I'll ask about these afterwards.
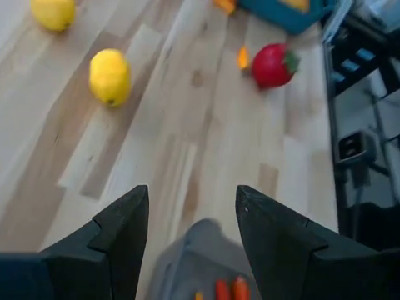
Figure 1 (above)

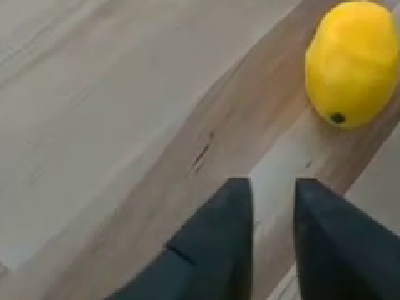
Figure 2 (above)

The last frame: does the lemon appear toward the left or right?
right
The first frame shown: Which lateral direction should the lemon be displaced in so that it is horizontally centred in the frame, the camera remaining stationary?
right
